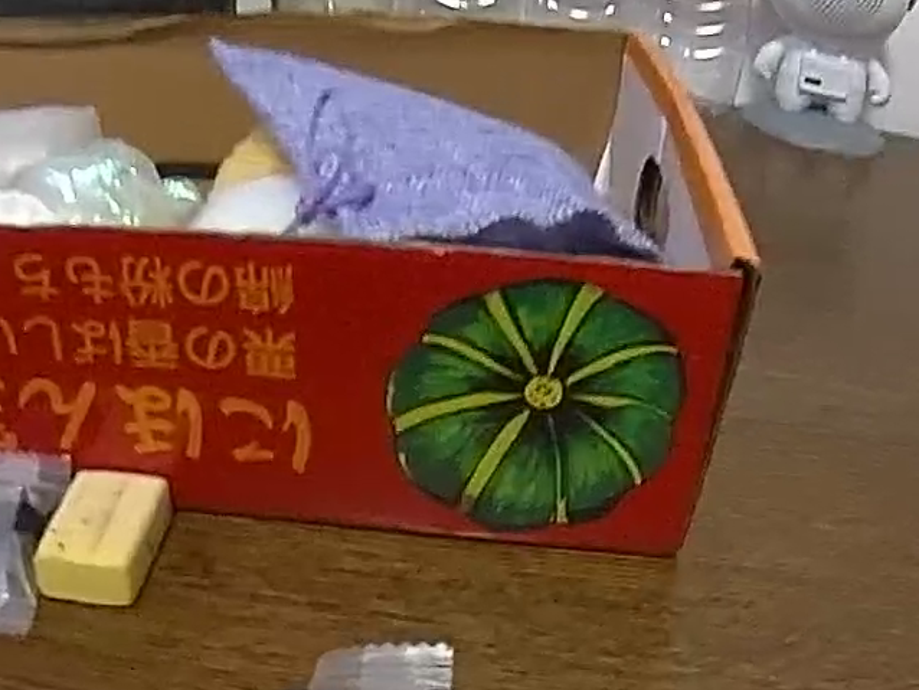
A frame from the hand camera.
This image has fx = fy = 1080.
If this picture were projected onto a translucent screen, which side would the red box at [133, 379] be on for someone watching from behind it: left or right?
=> Right
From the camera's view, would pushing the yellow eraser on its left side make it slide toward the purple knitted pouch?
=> Yes
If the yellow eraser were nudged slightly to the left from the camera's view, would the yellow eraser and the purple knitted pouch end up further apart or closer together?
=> Further apart
